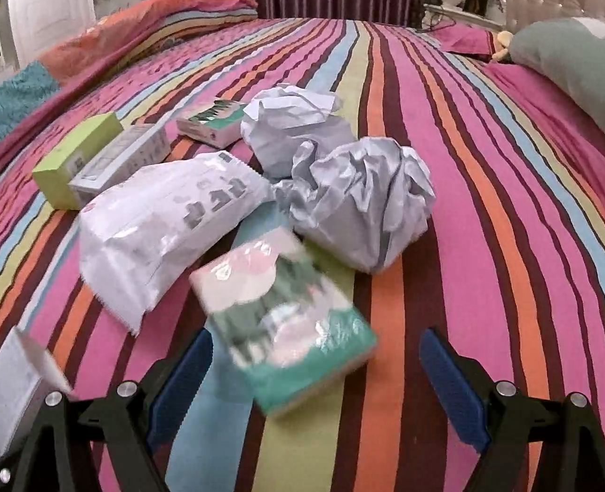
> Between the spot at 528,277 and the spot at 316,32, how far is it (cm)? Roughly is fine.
Close to 81 cm.
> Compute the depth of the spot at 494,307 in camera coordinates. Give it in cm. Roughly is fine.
About 13 cm.
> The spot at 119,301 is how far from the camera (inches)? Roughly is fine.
I'd estimate 4 in.
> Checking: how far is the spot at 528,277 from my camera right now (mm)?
Looks like 136 mm.
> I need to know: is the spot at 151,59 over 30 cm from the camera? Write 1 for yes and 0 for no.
1
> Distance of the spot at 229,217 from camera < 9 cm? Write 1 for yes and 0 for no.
0
